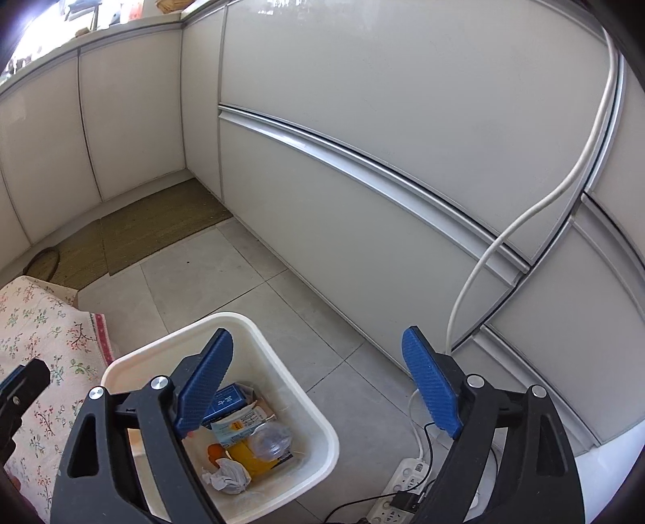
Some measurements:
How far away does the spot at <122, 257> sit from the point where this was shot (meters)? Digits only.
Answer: 0.636
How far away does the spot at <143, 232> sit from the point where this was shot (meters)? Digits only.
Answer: 0.724
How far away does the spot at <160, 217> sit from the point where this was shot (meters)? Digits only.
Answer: 0.789
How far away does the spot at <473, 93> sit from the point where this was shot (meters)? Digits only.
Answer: 0.168
